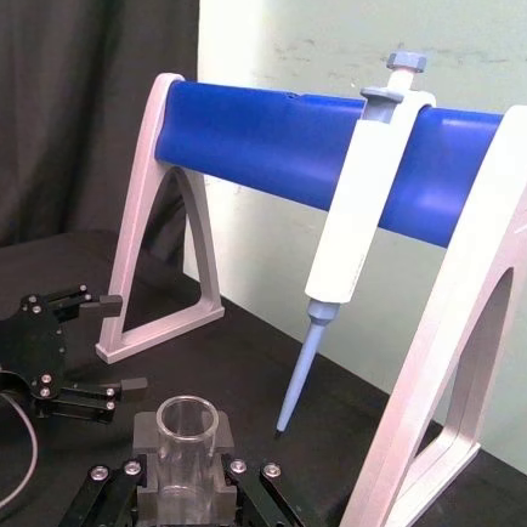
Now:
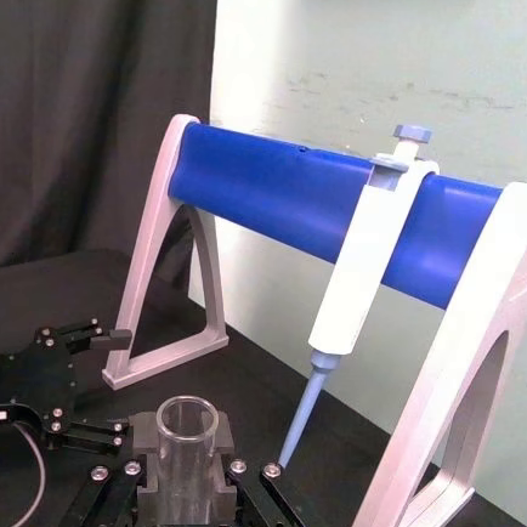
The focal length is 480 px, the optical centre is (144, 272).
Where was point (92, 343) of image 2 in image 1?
[82, 309]
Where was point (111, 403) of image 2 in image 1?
[104, 374]
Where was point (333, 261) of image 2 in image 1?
[326, 209]
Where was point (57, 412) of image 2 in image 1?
[46, 378]
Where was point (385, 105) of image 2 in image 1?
[376, 67]
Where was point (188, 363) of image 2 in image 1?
[184, 335]
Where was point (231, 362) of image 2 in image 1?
[227, 333]
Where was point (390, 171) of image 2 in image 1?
[384, 102]
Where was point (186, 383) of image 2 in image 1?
[182, 354]
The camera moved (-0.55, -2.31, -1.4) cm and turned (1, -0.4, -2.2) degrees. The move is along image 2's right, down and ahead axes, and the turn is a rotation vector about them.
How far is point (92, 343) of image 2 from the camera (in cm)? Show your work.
Match in image 1: (82, 309)
Lens distortion: small
Corrected for the turn = (82, 309) rotated by (-1, 0.4, 2.2) degrees = (84, 315)
Parallax in y = 315 − 343 = -28 px
Pixels from centre = 315 − 272 = 43 px
Depth = (focal length × move down − pixels from centre × move ahead) ÷ parallax = (480 × (-2.31) − 43 × (-1.4)) ÷ (-28) = (-1108.8 − (-60.2)) ÷ (-28) = -1048.6 ÷ (-28) = 37.4 cm
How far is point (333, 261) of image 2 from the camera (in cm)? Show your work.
Match in image 1: (326, 209)
Lens distortion: small
Corrected for the turn = (326, 209) rotated by (-1, 0.4, 2.2) degrees = (332, 224)
Parallax in y = 224 − 261 = -37 px
Pixels from centre = 224 − 272 = -48 px
Depth = (focal length × move down − pixels from centre × move ahead) ÷ parallax = (480 × (-2.31) − (-48) × (-1.4)) ÷ (-37) = (-1108.8 − 67.2) ÷ (-37) = -1176 ÷ (-37) = 31.8 cm
